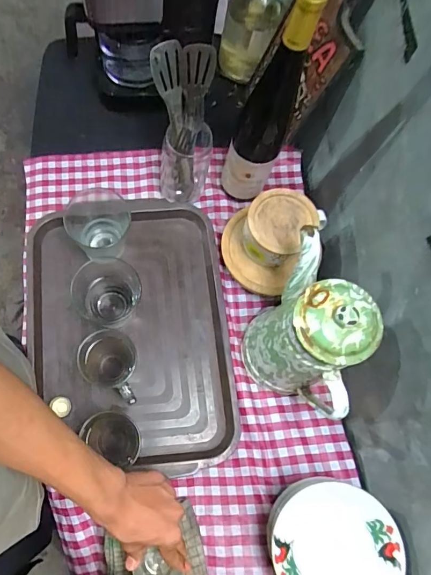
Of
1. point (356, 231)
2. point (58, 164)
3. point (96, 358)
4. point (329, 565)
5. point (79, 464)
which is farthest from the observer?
point (58, 164)

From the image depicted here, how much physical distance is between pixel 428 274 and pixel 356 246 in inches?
5.76

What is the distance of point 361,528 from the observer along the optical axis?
18.50 inches

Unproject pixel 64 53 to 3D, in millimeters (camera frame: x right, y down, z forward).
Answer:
(-291, -440, 739)

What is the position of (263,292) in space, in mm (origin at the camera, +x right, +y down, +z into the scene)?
(71, 10, 632)

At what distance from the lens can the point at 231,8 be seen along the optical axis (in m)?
0.77

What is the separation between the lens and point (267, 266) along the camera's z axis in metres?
0.64

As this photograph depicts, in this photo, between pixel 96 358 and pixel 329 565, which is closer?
pixel 329 565

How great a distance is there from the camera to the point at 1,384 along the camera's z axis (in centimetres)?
25.8

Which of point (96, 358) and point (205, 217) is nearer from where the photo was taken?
point (96, 358)

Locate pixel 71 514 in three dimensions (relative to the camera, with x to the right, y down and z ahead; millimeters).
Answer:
(-199, 316, 492)

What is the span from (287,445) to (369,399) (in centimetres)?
13.1

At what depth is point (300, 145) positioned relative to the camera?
728mm

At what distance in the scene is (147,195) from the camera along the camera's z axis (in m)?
0.68

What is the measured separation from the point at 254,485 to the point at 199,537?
0.10m

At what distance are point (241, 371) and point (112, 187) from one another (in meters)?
0.39

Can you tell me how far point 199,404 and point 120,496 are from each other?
0.755ft

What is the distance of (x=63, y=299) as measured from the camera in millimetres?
594

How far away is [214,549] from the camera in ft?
1.60

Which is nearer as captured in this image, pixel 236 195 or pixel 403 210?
pixel 403 210

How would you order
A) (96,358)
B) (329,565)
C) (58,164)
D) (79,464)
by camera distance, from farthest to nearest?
1. (58,164)
2. (96,358)
3. (329,565)
4. (79,464)

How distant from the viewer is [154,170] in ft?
2.28

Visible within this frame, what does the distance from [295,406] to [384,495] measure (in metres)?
0.15
